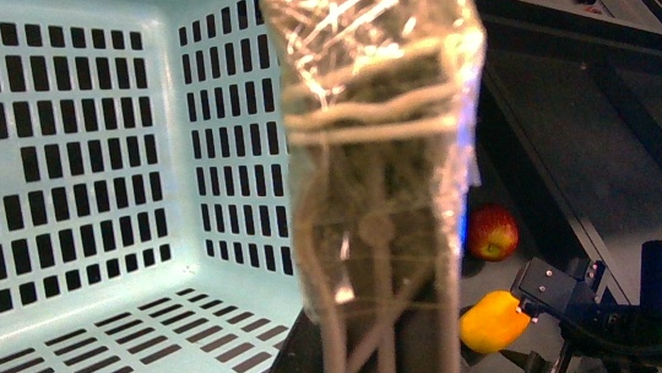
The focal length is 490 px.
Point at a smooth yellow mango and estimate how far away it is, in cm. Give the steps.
Pixel: (492, 324)
Opposite edges: (476, 304), (509, 342)
Apparent size = √((509 − 476)² + (342 − 304)²) = 50 px
True size ≈ 5.8 cm
Depth = focal length × true size ÷ apparent size = 490 × 5.8 ÷ 50 = 56.8 cm
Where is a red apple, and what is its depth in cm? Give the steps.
Pixel: (494, 234)
Opposite edges: (492, 204), (492, 260)
Apparent size = 260 − 204 = 56 px
True size ≈ 8.8 cm
Depth = focal length × true size ÷ apparent size = 490 × 8.8 ÷ 56 = 77.0 cm
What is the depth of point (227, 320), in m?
0.306
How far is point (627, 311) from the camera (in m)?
0.444
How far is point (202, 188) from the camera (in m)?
0.355
